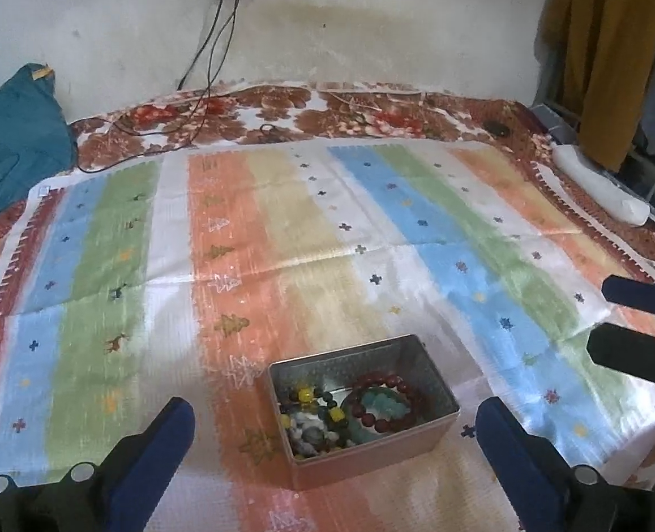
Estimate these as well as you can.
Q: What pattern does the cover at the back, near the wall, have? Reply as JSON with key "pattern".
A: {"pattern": "floral"}
Q: The floral bedspread @ [328, 113] is how far from the camera (centimeters)? Reply in plain English.
A: The depth of the floral bedspread @ [328, 113] is 92.5 cm.
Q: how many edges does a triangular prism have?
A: A triangular prism has nine edges.
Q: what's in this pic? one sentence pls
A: A rectangular container of beaded items sits on a striped cloth spread over a floral cover, with dark gripper parts showing at the edges.
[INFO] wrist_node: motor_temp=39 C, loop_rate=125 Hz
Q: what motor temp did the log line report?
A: 39 C
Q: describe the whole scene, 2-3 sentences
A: A multicoloured striped cloth is laid over a reddish-brown floral cover against a pale wall, with an open container of beads near the front. Black cables hang down the wall, a teal fabric item is on the left and a brown curtain-like cloth hangs at the right. Dark gripper parts reach in from the lower left and the right.
